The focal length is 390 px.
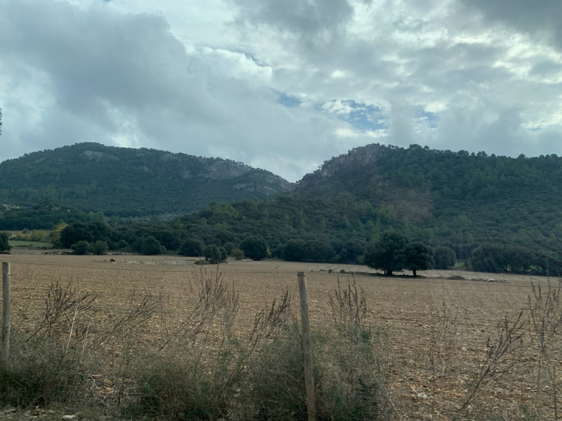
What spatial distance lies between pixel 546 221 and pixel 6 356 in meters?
58.3

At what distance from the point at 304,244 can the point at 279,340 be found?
68.7 m

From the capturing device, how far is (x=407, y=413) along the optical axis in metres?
4.50

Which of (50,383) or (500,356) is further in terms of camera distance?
(50,383)

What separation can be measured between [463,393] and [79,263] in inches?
1815

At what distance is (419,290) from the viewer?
3044cm

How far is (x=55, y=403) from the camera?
4844 mm

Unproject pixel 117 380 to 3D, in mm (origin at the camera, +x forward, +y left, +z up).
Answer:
(5129, 2119, -2211)

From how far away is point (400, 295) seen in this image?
26969 millimetres

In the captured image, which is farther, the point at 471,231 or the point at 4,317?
the point at 471,231

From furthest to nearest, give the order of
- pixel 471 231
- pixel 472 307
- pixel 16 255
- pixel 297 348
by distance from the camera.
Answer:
pixel 471 231 → pixel 16 255 → pixel 472 307 → pixel 297 348

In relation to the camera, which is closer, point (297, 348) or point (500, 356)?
point (500, 356)

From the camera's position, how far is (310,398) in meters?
4.14

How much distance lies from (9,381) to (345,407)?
4248 millimetres

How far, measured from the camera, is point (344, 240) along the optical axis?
7775cm

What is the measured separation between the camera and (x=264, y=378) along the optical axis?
4.50 metres

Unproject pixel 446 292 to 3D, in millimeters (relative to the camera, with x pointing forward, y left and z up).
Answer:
(20625, -8623, -4286)

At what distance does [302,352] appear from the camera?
4508 mm

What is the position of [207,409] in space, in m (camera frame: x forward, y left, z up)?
(4.55, 0.85, -2.29)

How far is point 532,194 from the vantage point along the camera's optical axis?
251ft

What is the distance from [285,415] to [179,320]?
289 inches

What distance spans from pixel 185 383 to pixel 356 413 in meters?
2.00

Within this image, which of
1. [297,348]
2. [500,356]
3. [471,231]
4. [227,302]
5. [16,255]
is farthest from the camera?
[471,231]
